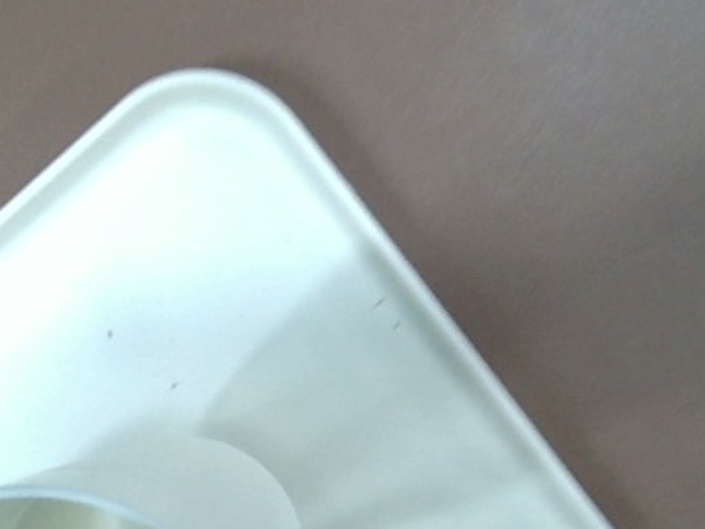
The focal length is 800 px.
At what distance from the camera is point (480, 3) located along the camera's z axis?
0.711 ft

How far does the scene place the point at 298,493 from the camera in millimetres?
228

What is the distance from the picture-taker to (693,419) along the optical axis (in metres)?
0.219

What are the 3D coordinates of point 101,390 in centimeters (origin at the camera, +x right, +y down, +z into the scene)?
(-7.4, 3.7, 23.2)

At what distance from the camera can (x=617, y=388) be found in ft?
0.722

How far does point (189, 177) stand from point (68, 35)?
54 millimetres

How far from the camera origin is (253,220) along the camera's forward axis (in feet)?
0.731

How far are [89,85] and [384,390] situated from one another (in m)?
0.121

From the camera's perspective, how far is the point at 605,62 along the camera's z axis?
0.215 meters

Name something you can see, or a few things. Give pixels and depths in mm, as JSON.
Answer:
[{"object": "tray", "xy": [91, 296], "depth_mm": 230}]

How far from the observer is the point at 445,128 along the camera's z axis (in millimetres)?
220

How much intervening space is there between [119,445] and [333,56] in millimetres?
128

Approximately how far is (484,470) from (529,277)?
2.19 inches

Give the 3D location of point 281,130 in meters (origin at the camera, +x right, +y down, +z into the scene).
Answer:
(-0.019, -0.036, 0.217)

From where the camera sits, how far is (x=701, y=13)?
0.694 ft
